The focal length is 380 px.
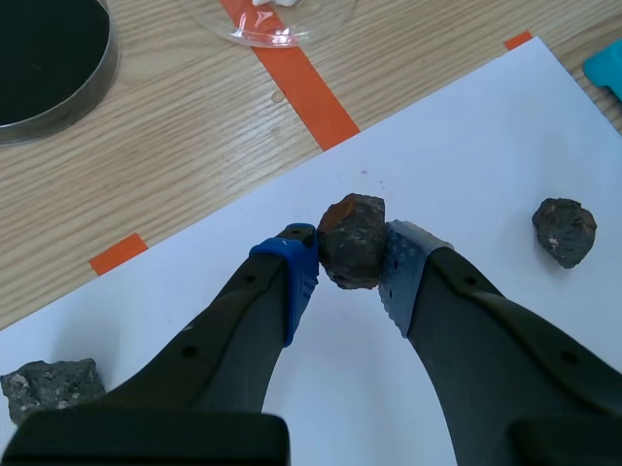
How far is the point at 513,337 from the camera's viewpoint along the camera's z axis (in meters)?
0.08

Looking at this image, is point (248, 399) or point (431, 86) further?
point (431, 86)

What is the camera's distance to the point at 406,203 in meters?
0.16

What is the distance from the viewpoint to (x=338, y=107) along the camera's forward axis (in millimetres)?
172

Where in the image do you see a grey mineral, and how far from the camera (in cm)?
[53,389], 11.1 cm

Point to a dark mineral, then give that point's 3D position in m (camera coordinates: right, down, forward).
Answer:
(564, 232), at (0.101, -0.003, 0.153)

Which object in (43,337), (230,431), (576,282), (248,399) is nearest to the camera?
(230,431)

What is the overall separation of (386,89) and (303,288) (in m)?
0.11

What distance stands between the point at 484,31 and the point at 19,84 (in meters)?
0.21

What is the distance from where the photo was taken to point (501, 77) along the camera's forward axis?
7.45 inches

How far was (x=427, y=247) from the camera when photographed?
11.2cm

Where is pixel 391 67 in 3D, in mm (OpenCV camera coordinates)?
(37, -83, 182)

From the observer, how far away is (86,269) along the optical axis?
0.14m

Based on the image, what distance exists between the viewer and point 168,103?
0.528 feet

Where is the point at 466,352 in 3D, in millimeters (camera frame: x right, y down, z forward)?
(38, 28, 95)

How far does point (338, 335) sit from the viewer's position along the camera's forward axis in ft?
0.47

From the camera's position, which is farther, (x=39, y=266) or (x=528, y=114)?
(x=528, y=114)

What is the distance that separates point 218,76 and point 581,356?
0.537ft

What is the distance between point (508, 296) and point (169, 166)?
149mm

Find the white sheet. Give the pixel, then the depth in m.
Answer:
(466, 127), 0.178 m
